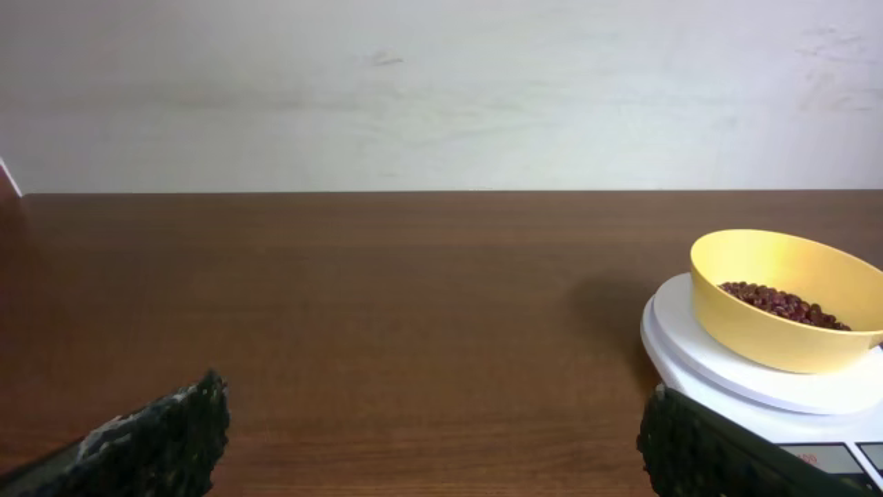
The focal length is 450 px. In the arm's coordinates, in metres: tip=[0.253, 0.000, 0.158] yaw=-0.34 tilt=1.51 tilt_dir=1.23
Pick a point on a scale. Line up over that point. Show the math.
Scale: pixel (814, 413)
Going straight down, the gripper lands: below the picture
Error right in the picture ≈ 0.224 m
Error up in the picture ≈ 0.119 m
Picture right, in the arm's axes = (cos(yaw), sin(yaw)) = (cos(-0.34), sin(-0.34)) = (0.943, -0.333)
Picture up, in the arm's axes = (-sin(yaw), cos(yaw)) = (0.333, 0.943)
Move = error right × picture right + error up × picture up = 0.224 × (0.943, -0.333) + 0.119 × (0.333, 0.943) = (0.251, 0.038) m
New position = tip + move = (0.253, 0.000) + (0.251, 0.038) = (0.504, 0.038) m
Length of the move = √(0.251² + 0.038²) = 0.254 m
Lined up already (within 0.02 m)? 0.254 ≥ 0.02, so no
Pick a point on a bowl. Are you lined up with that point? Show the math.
Bowl: pixel (765, 257)
Going straight down, the gripper lands: below the picture
Error right in the picture ≈ 0.250 m
Error up in the picture ≈ 0.232 m
Picture right, in the arm's axes = (cos(yaw), sin(yaw)) = (cos(-0.34), sin(-0.34)) = (0.943, -0.333)
Picture up, in the arm's axes = (-sin(yaw), cos(yaw)) = (0.333, 0.943)
Move = error right × picture right + error up × picture up = 0.250 × (0.943, -0.333) + 0.232 × (0.333, 0.943) = (0.313, 0.136) m
New position = tip + move = (0.253, 0.000) + (0.313, 0.136) = (0.566, 0.136) m
Length of the move = √(0.313² + 0.136²) = 0.341 m
Lined up (within 0.02 m)? 0.341 ≥ 0.02, so no
